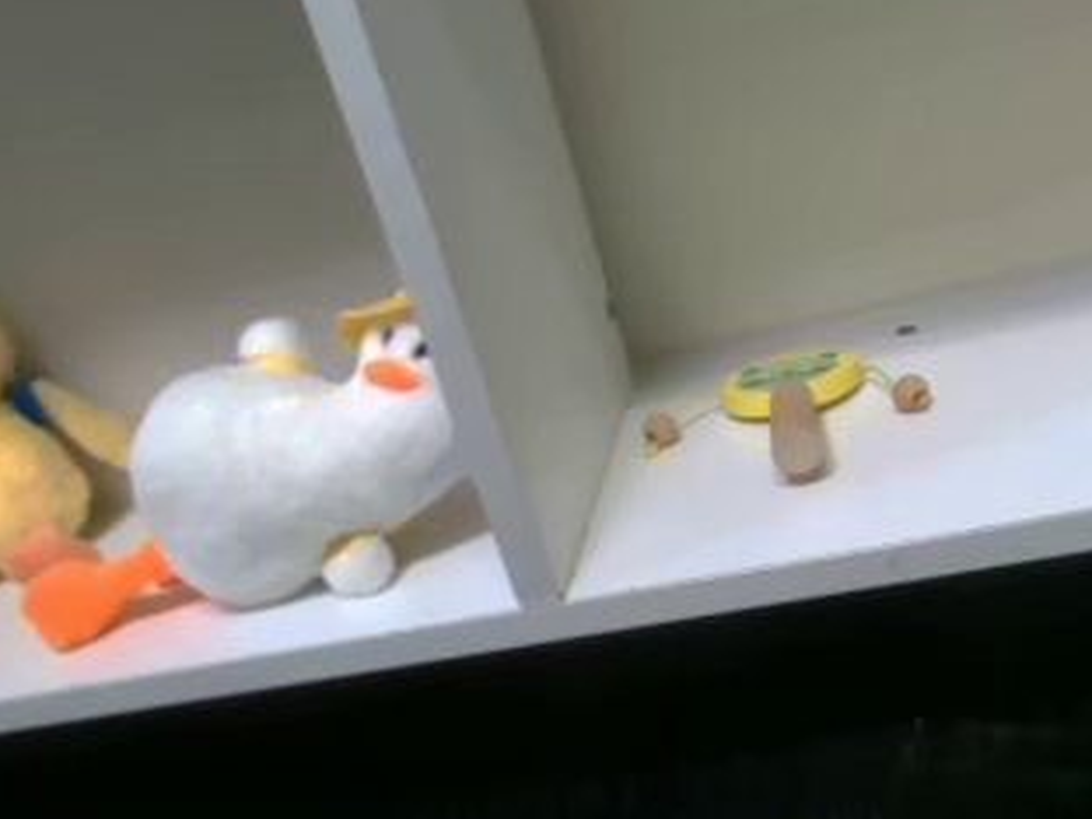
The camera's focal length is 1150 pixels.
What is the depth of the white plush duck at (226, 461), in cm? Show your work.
Physical size ≈ 7.6 cm
Opposite edges: (208, 368), (254, 605)
Size in the image = sqrt((254 - 208)^2 + (605 - 368)^2) = 241 px
Distance from the camera = focal length * physical size / size in the image = 1150 * 7.6 / 241 = 36.3 cm
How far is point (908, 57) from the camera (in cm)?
43.4
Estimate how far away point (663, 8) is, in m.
0.429
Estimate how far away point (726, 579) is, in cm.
31.5
